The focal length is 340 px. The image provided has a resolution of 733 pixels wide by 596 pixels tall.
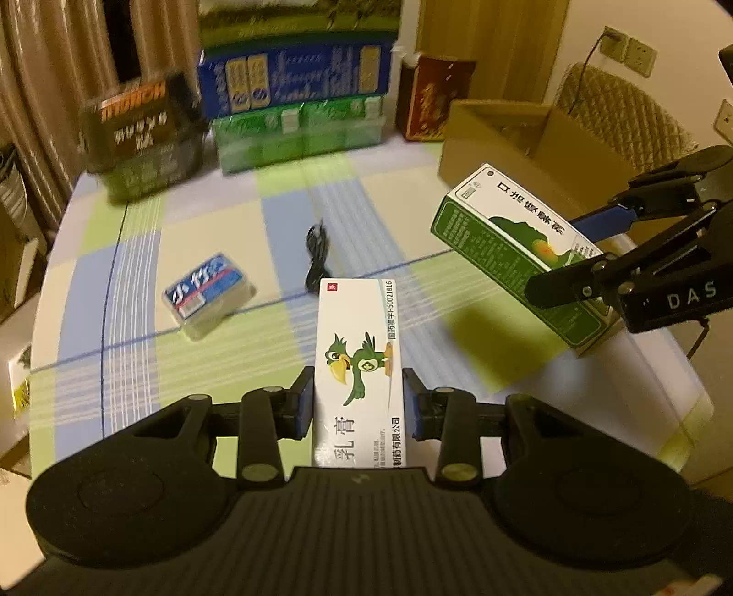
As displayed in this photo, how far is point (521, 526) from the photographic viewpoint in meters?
0.043

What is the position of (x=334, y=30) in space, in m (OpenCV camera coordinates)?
(-0.037, -0.344, 0.351)

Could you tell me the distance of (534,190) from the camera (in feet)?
1.014

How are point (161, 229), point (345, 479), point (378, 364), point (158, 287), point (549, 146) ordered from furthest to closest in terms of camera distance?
point (549, 146) > point (161, 229) > point (158, 287) > point (378, 364) > point (345, 479)

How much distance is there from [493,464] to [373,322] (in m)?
0.186

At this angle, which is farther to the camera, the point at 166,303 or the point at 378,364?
the point at 166,303

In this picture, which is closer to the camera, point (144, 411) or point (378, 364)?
point (378, 364)

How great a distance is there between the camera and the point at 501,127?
44.0cm

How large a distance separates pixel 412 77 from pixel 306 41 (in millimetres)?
178

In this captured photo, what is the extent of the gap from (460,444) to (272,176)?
0.475m

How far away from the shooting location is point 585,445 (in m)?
0.060

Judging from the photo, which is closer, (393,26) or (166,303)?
(166,303)

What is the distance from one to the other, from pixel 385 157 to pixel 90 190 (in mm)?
529

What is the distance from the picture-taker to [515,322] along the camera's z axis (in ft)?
1.119

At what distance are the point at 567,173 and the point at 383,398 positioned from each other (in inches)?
20.50

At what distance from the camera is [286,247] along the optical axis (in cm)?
38.9

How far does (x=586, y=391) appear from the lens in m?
0.289

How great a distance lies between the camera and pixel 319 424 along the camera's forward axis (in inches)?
4.80

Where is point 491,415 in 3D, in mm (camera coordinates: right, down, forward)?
(37, 35, 88)

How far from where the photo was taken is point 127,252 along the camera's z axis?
1.215ft

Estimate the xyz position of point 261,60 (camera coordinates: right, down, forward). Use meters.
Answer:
(-0.131, -0.300, 0.354)

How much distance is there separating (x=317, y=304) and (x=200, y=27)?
1.208 ft

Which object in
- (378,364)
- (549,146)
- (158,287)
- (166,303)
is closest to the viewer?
(378,364)
